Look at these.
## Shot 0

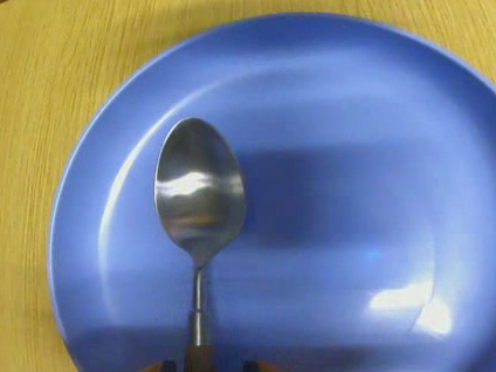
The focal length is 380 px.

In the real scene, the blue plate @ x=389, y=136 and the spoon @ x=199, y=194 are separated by 8.0 cm, point to point.
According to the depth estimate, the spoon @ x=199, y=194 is 14.8 cm from the camera.
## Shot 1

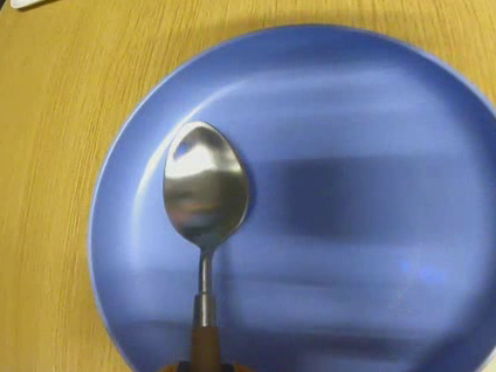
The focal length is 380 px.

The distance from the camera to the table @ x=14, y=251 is 24.2 cm.
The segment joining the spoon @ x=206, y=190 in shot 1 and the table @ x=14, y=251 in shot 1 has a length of 17.4 cm.
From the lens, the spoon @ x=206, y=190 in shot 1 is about 17.5 cm away.
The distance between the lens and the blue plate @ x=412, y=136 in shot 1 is 16.0 cm.
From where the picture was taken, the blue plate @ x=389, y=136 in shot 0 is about 14.6 cm away.
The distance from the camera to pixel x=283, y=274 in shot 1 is 16.6 cm.
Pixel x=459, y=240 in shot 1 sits 14.1 cm from the camera.
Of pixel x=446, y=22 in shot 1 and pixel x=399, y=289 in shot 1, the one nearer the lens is pixel x=399, y=289 in shot 1.
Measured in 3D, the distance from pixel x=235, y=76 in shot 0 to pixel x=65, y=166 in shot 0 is 8.5 cm.
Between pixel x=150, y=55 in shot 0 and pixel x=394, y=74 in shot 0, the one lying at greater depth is pixel x=150, y=55 in shot 0.
